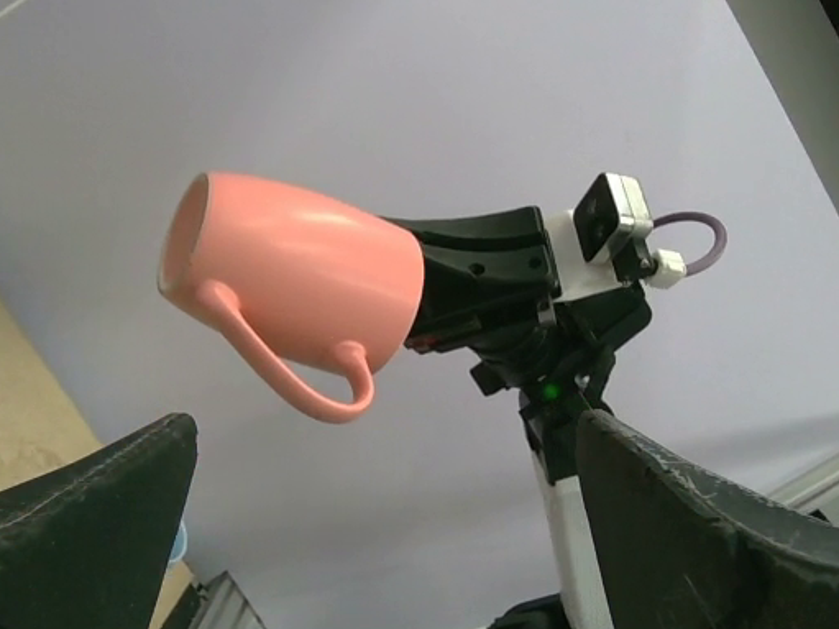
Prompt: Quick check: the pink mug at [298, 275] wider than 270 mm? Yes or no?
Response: no

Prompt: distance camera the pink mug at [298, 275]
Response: 276 mm

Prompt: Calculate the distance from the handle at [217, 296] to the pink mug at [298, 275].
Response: 35 mm

